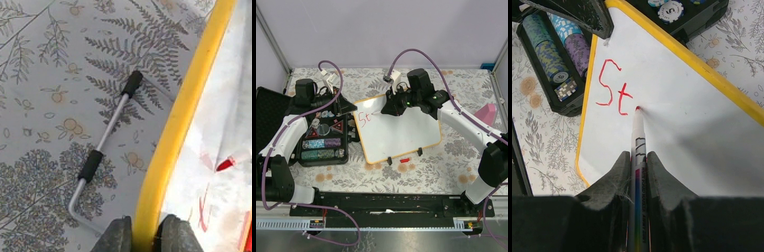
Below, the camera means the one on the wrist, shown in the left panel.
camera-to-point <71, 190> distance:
0.371 m
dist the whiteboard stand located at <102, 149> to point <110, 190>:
0.034 m
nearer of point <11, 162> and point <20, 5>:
point <11, 162>
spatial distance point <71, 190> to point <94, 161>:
0.030 m
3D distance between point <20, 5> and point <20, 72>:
0.062 m
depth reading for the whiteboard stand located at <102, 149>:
0.399 m
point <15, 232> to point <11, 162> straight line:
0.051 m
